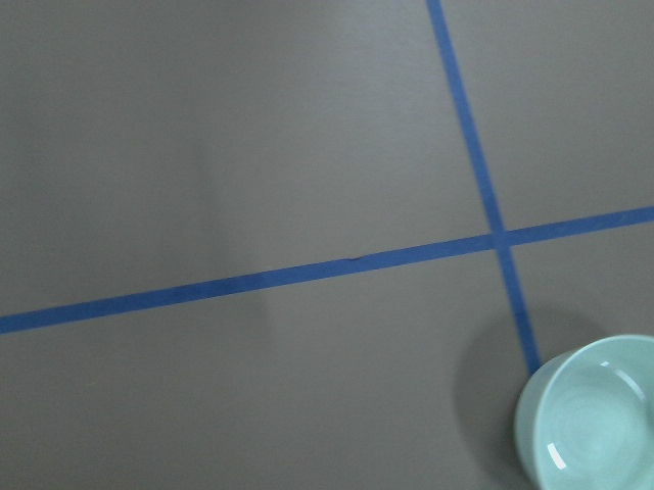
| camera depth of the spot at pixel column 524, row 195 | 28.6 centimetres |
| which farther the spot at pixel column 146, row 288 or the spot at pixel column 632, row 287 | the spot at pixel column 632, row 287 |
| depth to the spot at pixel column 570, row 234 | 28.9 centimetres |
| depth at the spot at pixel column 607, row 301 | 28.8 centimetres |
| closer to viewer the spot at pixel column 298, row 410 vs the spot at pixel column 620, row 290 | the spot at pixel column 298, row 410 |
